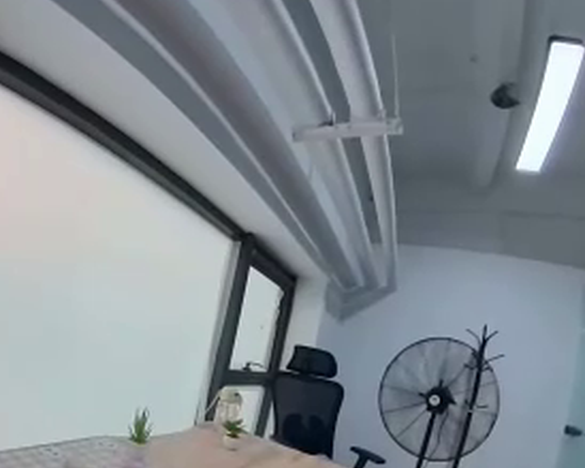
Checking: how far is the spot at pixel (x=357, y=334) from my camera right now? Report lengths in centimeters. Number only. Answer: 336.4
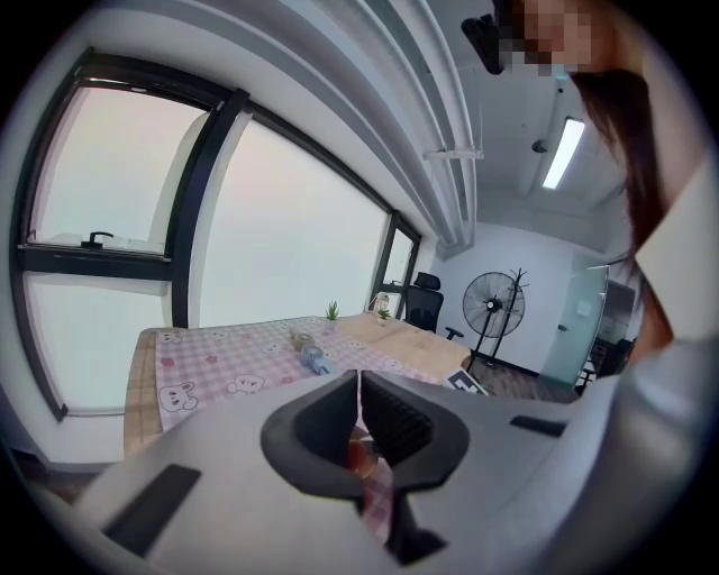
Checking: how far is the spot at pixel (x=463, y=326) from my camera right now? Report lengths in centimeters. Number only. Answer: 280.4
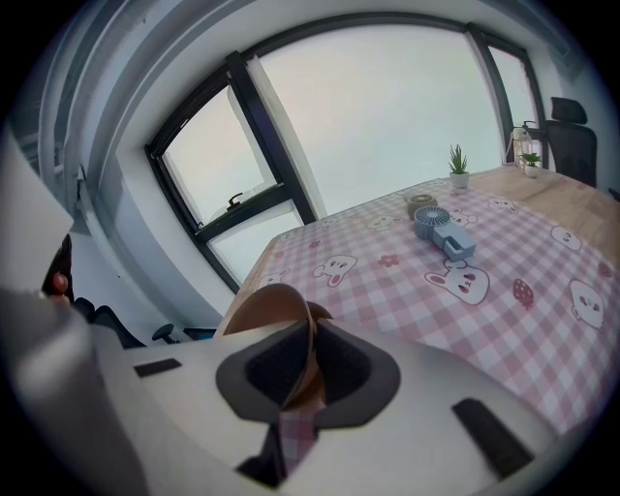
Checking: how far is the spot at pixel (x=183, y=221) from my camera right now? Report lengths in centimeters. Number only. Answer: 88.4
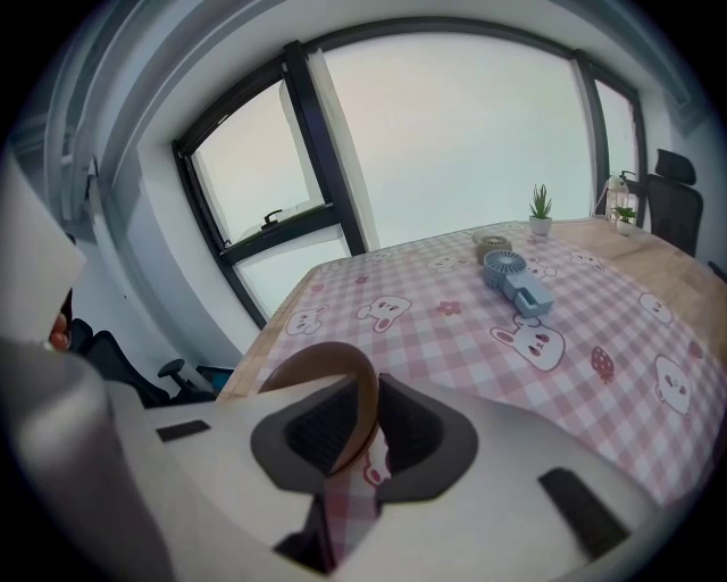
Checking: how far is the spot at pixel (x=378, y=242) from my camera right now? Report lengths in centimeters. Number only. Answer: 89.2
